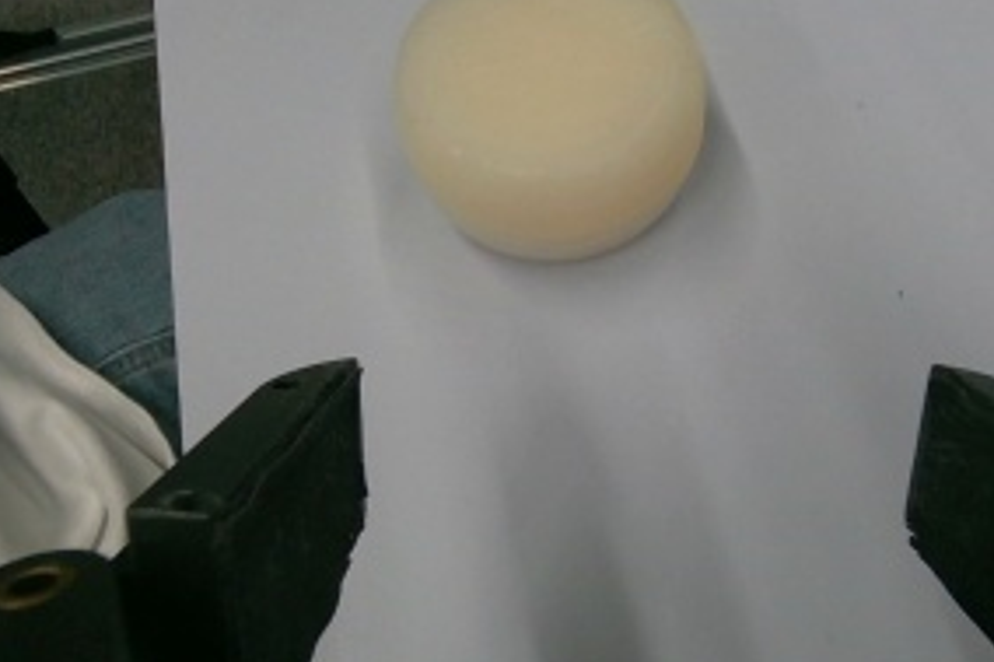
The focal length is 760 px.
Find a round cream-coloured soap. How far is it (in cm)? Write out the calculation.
Position in the image: (551, 61)
Edges: (397, 105), (705, 105)
Span in pixels = 705 − 397 = 308 px
Real span ≈ 6.1 cm
Depth = focal length × real span ÷ span in pixels = 760 × 6.1 ÷ 308 = 15.1 cm
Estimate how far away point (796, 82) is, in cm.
19.1
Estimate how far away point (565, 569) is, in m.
0.15
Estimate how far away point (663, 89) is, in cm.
14.6
